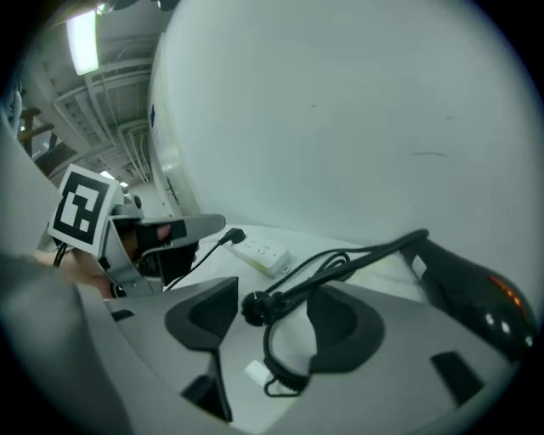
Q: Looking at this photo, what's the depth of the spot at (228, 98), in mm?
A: 218 mm
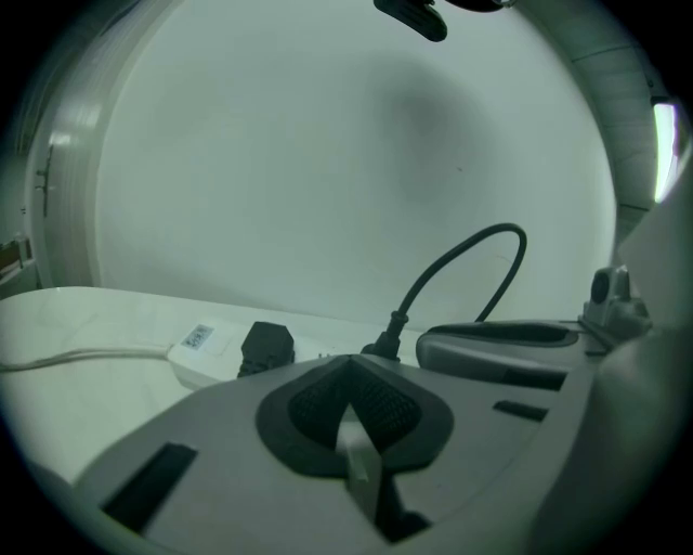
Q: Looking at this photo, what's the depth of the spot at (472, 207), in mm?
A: 180 mm
